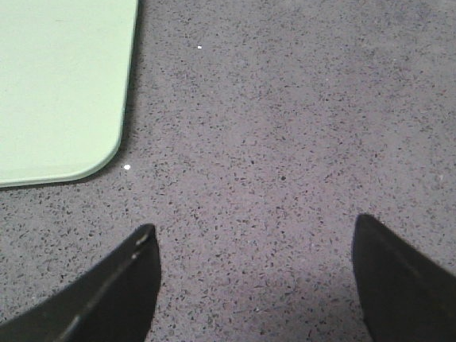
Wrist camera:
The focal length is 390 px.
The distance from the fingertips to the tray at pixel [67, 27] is thirty-seven centimetres.
